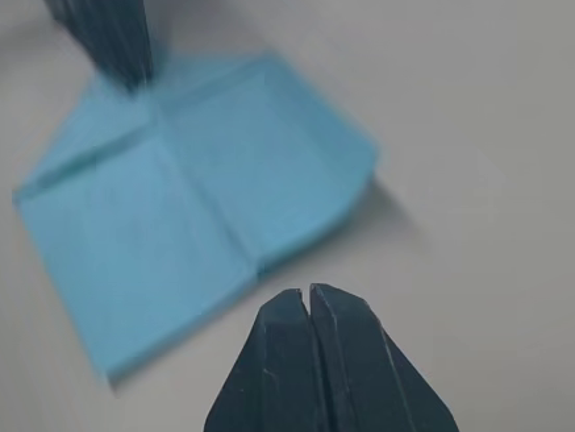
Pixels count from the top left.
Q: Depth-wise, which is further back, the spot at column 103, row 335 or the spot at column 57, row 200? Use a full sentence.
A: Of the two, the spot at column 103, row 335 and the spot at column 57, row 200, the farther is the spot at column 57, row 200.
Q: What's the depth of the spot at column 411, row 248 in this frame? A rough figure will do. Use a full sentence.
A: The spot at column 411, row 248 lies at roughly 6 in from the camera.
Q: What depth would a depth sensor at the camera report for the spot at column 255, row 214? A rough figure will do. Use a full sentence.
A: The distance from the camera to the spot at column 255, row 214 is 6 in.
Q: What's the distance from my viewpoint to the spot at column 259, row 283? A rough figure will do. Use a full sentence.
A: The estimated depth of the spot at column 259, row 283 from the camera is 5 in.
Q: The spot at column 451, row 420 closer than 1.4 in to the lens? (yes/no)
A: No.
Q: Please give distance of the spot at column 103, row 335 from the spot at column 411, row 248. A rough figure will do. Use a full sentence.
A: The distance of the spot at column 103, row 335 from the spot at column 411, row 248 is about 3 in.
